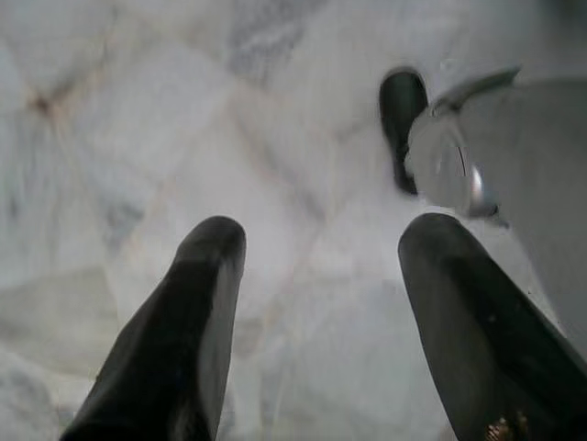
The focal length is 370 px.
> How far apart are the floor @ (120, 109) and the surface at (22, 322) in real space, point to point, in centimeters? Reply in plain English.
The Euclidean distance from the floor @ (120, 109) to the surface at (22, 322) measures 54.4 centimeters.
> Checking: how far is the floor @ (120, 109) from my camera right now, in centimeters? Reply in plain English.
From where the picture was taken, the floor @ (120, 109) is about 61.6 centimeters away.
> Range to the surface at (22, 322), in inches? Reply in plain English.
In camera coordinates, the surface at (22, 322) has a depth of 31.5 inches.
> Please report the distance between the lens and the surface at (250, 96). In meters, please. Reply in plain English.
The z-distance from the camera to the surface at (250, 96) is 0.582 meters.
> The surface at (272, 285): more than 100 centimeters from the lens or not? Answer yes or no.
No
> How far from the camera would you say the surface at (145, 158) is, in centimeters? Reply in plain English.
Along the camera's viewing axis, the surface at (145, 158) is 63.3 centimeters out.
